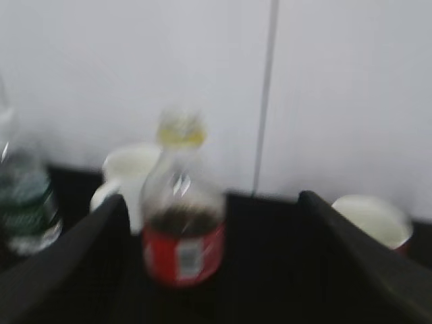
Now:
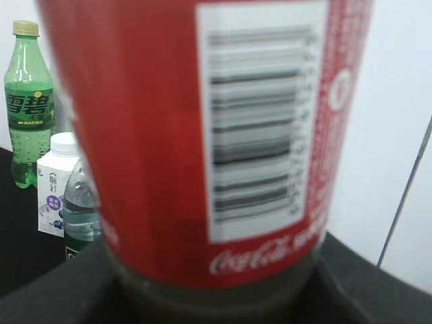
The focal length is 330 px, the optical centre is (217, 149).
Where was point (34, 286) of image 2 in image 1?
on the gripper
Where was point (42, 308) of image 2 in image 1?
on the gripper
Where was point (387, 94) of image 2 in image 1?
out of view
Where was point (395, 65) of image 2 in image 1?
out of view
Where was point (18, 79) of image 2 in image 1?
out of view
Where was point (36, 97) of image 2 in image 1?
out of view
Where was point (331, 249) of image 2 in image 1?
on the gripper
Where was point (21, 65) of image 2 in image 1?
out of view
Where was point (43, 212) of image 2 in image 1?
out of view
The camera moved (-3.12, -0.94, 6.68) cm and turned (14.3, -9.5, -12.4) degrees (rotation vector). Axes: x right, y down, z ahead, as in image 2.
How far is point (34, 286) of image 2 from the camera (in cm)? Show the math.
In image 1: it moves with the camera, so can't triangulate
Depth ≈ 6.8 cm
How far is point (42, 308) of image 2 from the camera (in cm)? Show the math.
In image 1: it moves with the camera, so can't triangulate
Depth ≈ 5.9 cm
